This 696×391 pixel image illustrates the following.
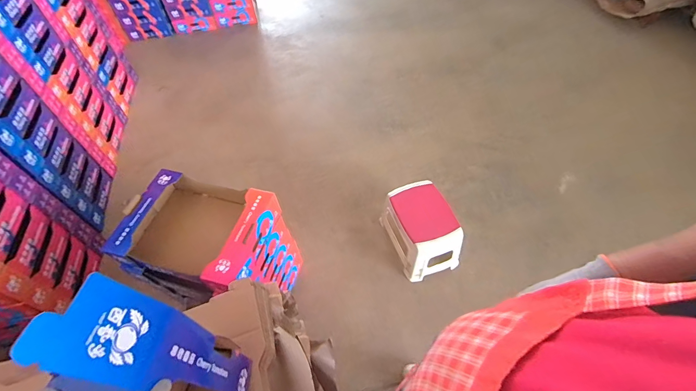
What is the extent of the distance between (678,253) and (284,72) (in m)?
2.16

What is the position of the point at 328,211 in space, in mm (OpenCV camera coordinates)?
(-88, 72, 1592)

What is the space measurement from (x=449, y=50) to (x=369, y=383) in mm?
2247

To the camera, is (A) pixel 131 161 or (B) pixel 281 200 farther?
(A) pixel 131 161

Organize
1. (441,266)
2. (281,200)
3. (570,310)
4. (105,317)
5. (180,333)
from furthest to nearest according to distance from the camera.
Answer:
(281,200) → (441,266) → (180,333) → (105,317) → (570,310)

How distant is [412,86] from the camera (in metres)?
2.33

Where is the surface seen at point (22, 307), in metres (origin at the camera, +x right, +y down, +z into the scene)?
(-1.011, 0.347, 1.079)

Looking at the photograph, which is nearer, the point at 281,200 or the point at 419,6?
the point at 281,200

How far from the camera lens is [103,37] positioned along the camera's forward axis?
1885 mm

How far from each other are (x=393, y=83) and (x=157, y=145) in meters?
1.54

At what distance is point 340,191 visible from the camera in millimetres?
1604

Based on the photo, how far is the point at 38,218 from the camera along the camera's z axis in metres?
1.20

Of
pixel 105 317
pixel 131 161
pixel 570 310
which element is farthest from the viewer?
pixel 131 161

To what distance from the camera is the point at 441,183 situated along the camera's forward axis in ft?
5.53

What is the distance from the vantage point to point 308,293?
1364 mm

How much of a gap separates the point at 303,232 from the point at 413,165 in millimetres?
633

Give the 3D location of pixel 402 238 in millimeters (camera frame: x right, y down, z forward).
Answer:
(214, 168, 1350)

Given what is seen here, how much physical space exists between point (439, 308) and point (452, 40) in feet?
6.59

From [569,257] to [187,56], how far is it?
2431 millimetres

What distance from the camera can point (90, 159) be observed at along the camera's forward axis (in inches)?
62.98

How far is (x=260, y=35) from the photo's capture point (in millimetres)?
2448

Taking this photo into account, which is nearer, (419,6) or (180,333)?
(180,333)

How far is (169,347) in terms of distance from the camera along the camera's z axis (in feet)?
1.26
